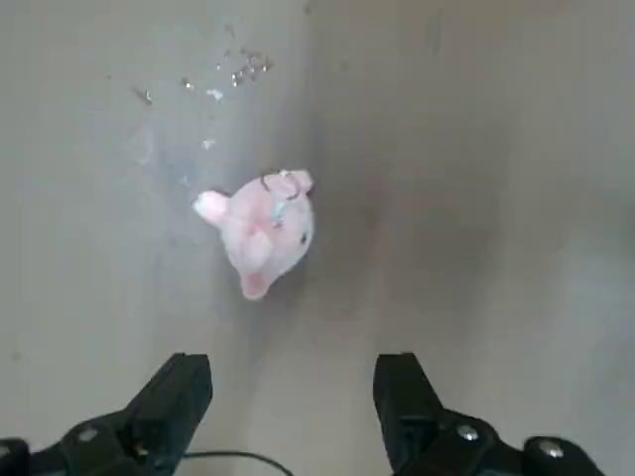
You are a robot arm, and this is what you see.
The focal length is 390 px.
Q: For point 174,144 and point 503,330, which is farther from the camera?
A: point 503,330
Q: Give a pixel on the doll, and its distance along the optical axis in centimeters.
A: 263,228, 27 cm
